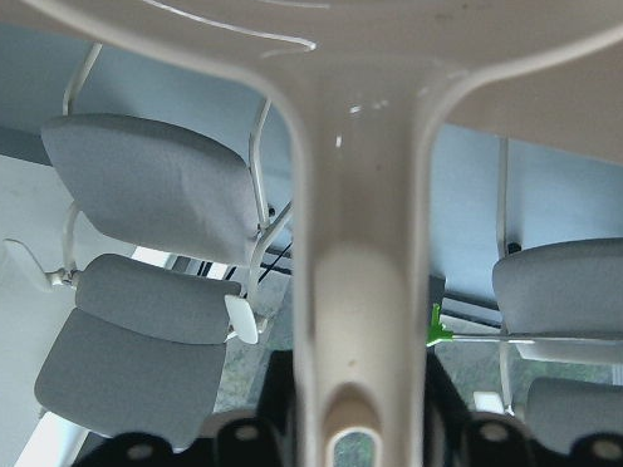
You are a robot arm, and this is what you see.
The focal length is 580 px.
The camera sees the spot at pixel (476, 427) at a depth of 101 millimeters.
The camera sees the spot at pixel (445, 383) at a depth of 126 millimeters.
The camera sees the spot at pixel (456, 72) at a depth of 121 millimeters.
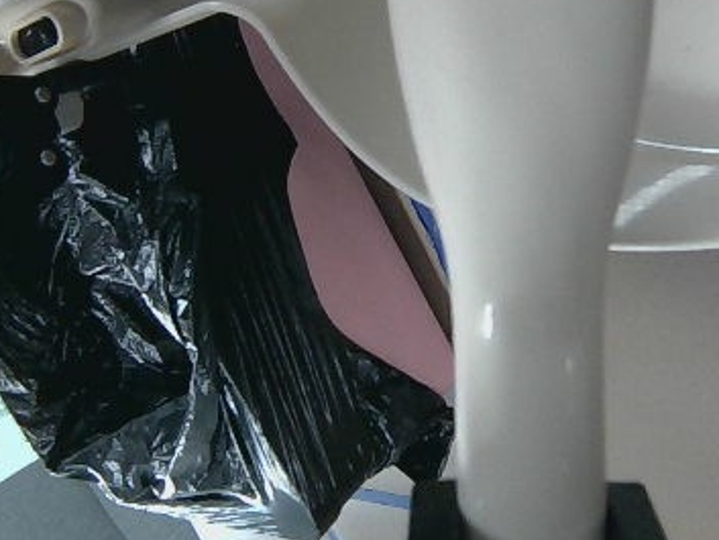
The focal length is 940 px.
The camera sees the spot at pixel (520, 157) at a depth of 134 millimeters.
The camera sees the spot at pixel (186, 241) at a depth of 329 millimeters.
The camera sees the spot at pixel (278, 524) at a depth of 383 millimeters.
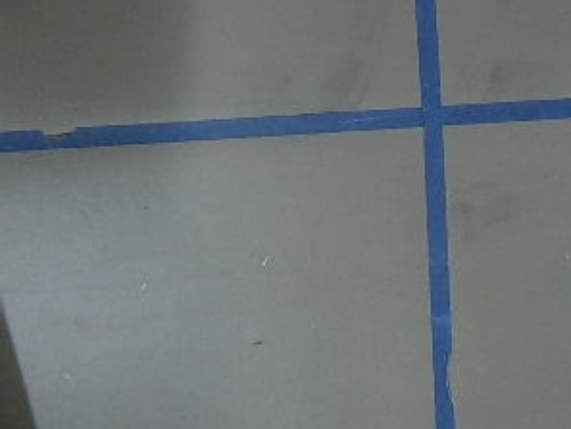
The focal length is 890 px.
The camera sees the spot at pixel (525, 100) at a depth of 429 millimeters.
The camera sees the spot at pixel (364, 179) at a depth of 444 millimeters.
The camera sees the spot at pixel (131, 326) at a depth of 469 millimeters.
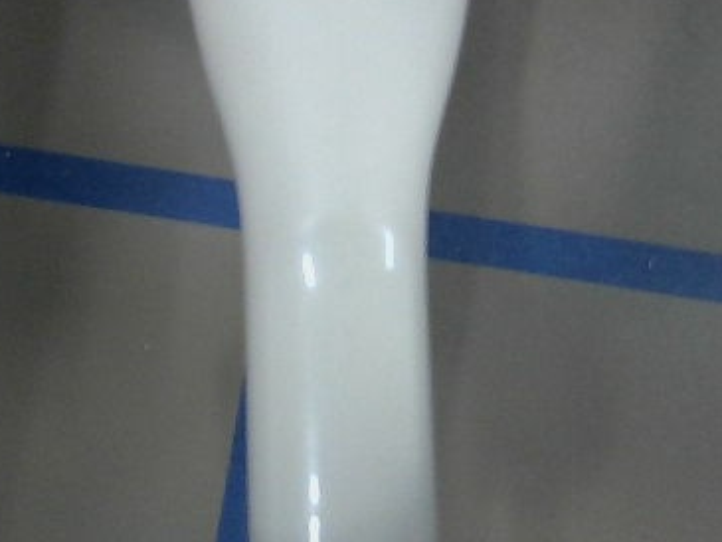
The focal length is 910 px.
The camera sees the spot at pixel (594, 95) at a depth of 180 millimeters.
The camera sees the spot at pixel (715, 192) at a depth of 189 millimeters.
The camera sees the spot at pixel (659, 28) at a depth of 177 millimeters.
